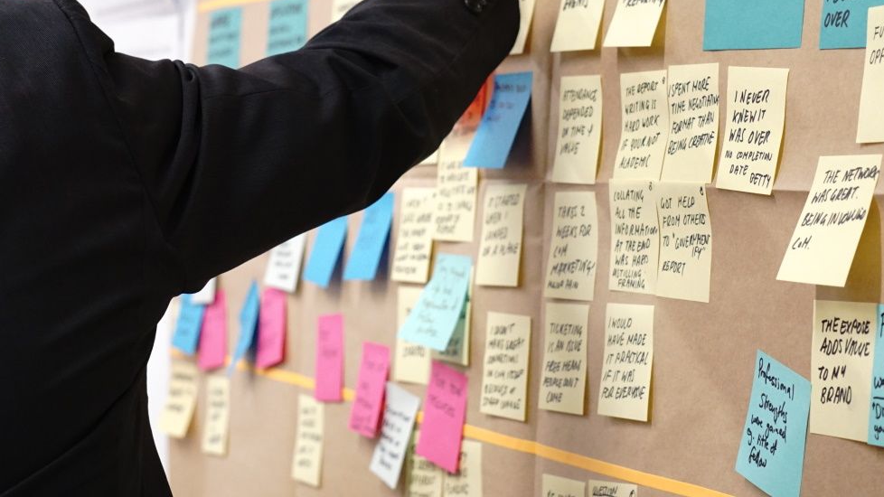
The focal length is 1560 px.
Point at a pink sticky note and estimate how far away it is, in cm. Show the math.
Pixel: (443, 417)
Edges: (439, 467), (446, 366)
Size in the image = sqrt((446 - 439)^2 + (467 - 366)^2) = 101 px
Actual size: about 7.4 cm
Distance = focal length * actual size / size in the image = 1560 * 7.4 / 101 = 114.3 cm
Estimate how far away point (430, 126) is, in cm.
98.2
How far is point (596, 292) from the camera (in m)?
1.05
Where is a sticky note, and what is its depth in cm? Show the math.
Pixel: (842, 368)
Edges: (839, 436), (845, 301)
Size in the image = sqrt((845 - 839)^2 + (436 - 301)^2) = 135 px
Actual size: about 7.9 cm
Distance = focal length * actual size / size in the image = 1560 * 7.9 / 135 = 91.3 cm
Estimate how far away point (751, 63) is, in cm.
96.7
